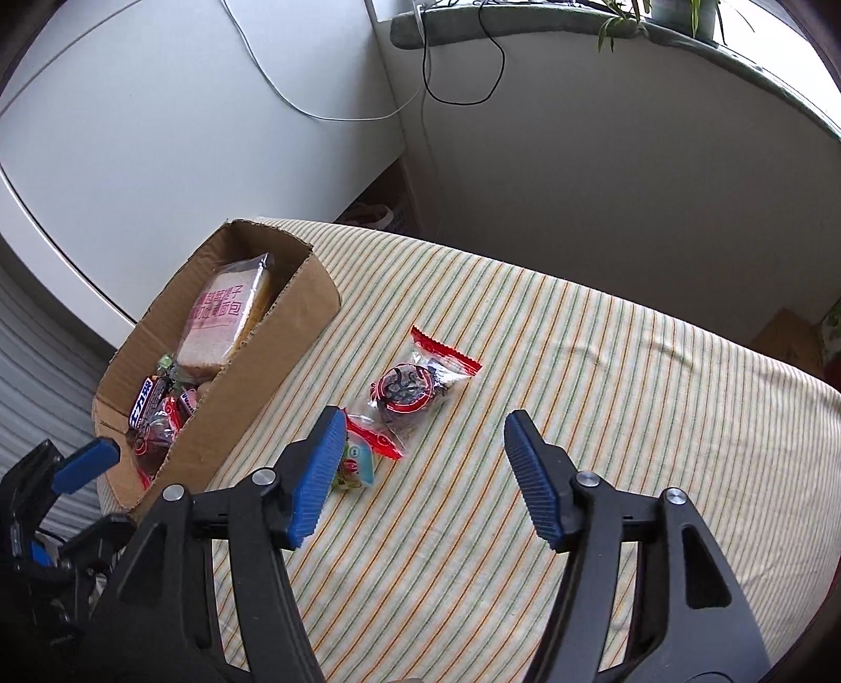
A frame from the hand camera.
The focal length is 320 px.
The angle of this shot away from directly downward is 32 deg.
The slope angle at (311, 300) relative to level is 85 deg.
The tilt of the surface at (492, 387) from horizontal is 0 deg.
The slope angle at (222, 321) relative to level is 6 deg.
